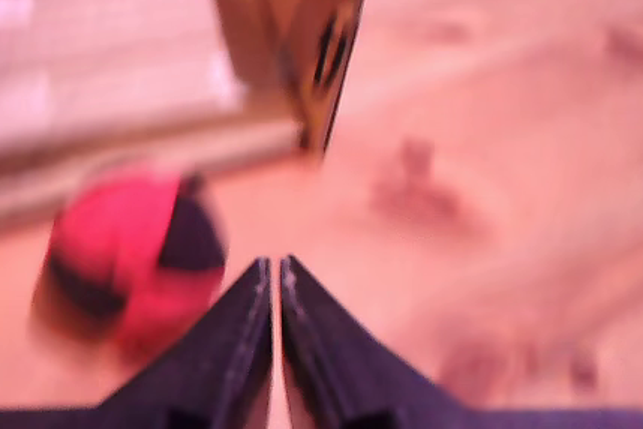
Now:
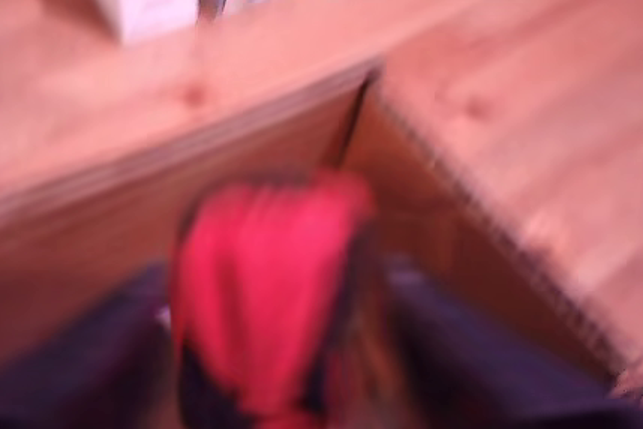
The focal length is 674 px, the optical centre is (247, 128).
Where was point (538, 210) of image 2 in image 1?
[461, 3]
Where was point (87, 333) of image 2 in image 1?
on the gripper
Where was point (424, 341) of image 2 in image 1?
on the gripper
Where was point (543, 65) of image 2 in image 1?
out of view
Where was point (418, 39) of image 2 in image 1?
out of view
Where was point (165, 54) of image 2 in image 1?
out of view
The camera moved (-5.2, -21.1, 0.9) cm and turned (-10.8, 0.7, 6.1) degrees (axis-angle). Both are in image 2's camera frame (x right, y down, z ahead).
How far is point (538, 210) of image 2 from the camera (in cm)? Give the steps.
Same point in image 1: (461, 3)
Lens distortion: small
Corrected for the turn = (461, 3) rotated by (10.8, -0.7, -6.1) degrees = (442, -157)
Disparity in y = -157 - 210 = -367 px
Pixels from centre = -157 - 128 = -285 px
Depth = (focal length * move down - pixels from centre * move ahead) / disparity = (674 * (-21.1) - (-285) * 0.9) / (-367) = (-14221.4 - (-256.5)) / (-367) = -13964.9 / (-367) = 38.1 cm
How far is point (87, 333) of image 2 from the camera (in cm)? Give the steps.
Same point in image 1: it moves with the camera, so can't triangulate
Depth by eye ≈ 9.8 cm
